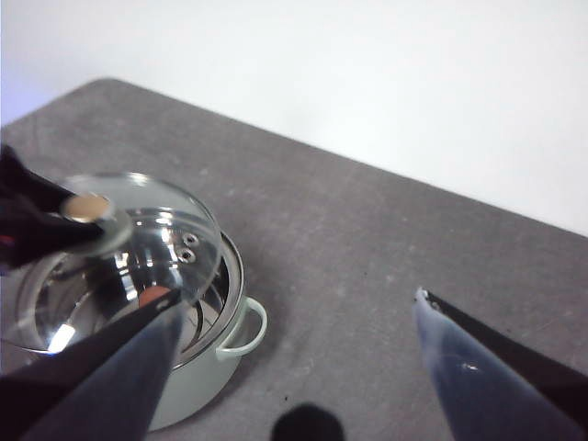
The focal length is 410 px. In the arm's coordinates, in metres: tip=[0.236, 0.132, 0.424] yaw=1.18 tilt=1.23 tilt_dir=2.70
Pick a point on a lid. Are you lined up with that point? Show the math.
Lid: at (160, 241)
Spot straight below the gripper: below the picture
Error right in the picture ≈ -0.137 m
Error up in the picture ≈ 0.288 m
Picture right, in the arm's axes = (cos(yaw), sin(yaw)) = (cos(1.18), sin(1.18)) = (0.381, 0.925)
Picture up, in the arm's axes = (-sin(yaw), cos(yaw)) = (-0.925, 0.381)
Move = error right × picture right + error up × picture up = -0.137 × (0.381, 0.925) + 0.288 × (-0.925, 0.381) = (-0.319, -0.017) m
Goal = tip + move = (0.236, 0.132) + (-0.319, -0.017) = (-0.083, 0.115) m
Distance to move = √((-0.319)² + (-0.017)²) = 0.319 m
Lined up (within 0.02 m)? 0.319 ≥ 0.02, so no
